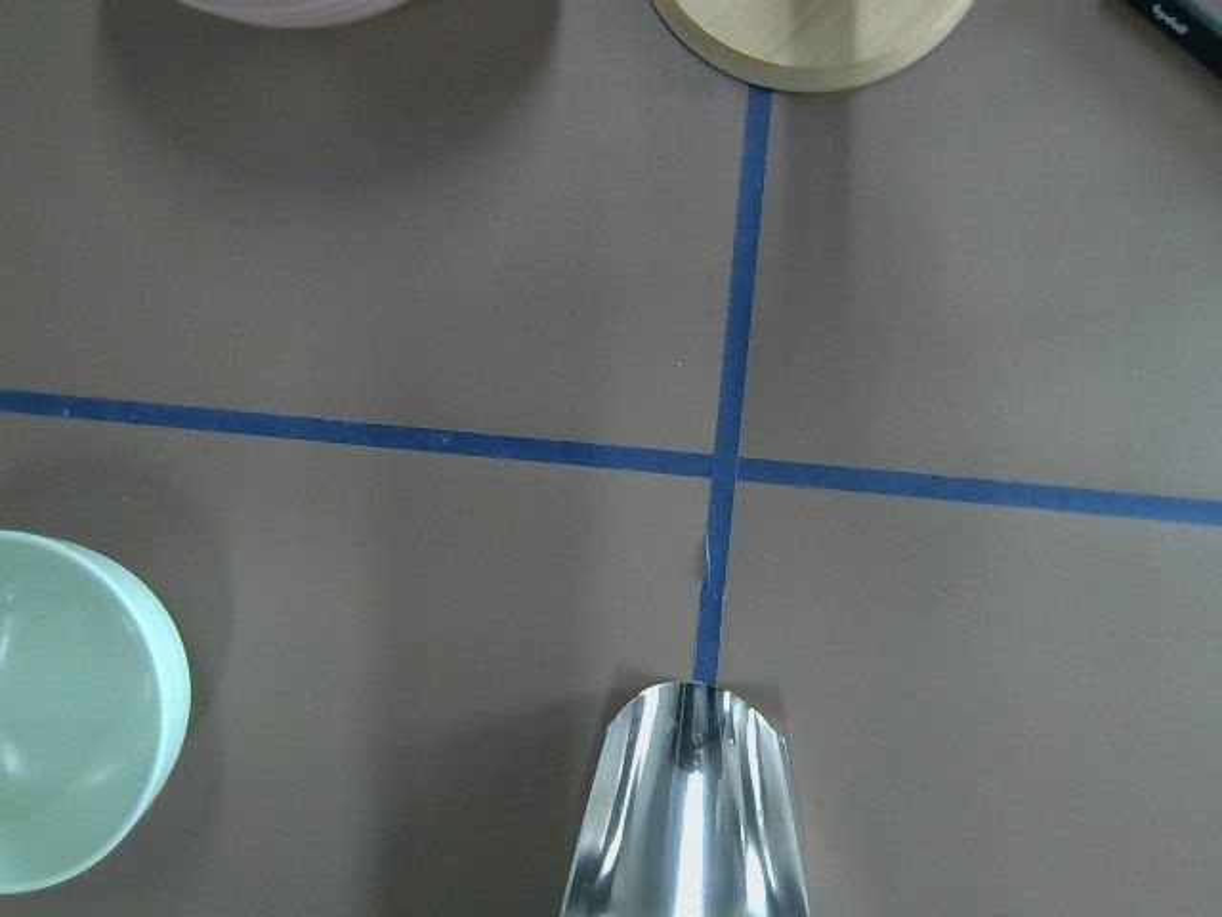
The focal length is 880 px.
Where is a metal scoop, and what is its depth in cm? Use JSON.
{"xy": [690, 830], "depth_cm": 34.5}
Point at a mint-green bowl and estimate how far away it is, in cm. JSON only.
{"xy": [96, 682], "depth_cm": 37.8}
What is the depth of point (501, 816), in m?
0.373
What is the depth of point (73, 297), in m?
0.387
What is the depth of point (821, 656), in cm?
36.5
